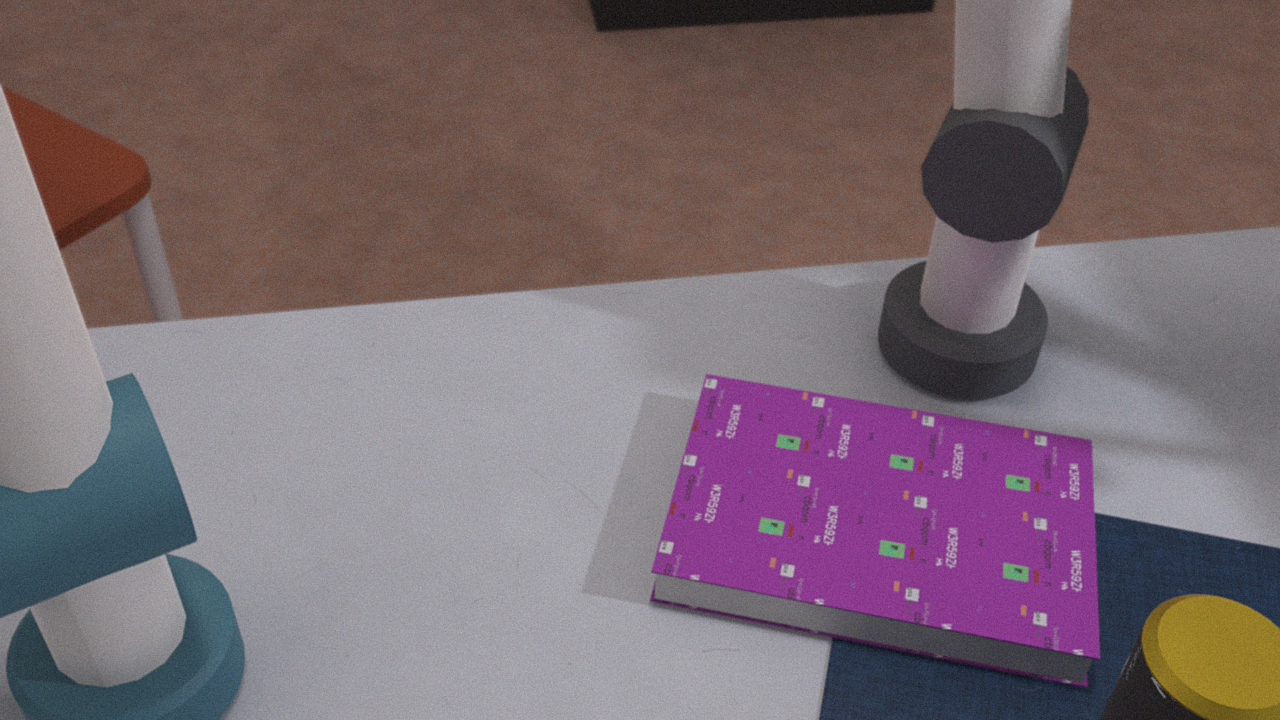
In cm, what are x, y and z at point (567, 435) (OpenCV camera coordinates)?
(-3.8, 4.0, 69.7)

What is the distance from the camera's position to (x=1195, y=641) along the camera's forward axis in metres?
0.446

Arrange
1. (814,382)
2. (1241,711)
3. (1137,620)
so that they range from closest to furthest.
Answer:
(1241,711) < (1137,620) < (814,382)

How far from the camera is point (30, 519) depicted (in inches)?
18.24

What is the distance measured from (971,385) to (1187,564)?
141mm

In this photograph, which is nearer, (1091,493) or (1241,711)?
(1241,711)

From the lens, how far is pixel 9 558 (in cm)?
46.2

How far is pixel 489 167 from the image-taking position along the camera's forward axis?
205.5cm

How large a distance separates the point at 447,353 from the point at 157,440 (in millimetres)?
271

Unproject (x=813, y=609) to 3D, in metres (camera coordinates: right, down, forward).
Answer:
(0.078, 0.112, 0.598)

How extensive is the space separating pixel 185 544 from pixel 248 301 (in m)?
1.357

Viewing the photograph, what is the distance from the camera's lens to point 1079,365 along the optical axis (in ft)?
2.452

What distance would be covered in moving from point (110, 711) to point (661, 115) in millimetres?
1750

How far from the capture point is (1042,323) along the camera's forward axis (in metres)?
0.721

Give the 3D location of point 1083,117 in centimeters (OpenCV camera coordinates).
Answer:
(22.0, -12.0, 65.8)

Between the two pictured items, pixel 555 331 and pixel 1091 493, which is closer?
pixel 1091 493

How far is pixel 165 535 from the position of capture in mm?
491

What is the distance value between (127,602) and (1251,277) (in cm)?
66.0

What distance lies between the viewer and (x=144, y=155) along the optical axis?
2056mm

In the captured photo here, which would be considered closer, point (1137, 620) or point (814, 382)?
point (1137, 620)

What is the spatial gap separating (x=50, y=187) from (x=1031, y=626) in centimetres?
98.7

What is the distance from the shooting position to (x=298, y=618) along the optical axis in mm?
608

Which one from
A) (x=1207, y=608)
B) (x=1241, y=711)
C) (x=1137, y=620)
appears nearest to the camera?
(x=1241, y=711)
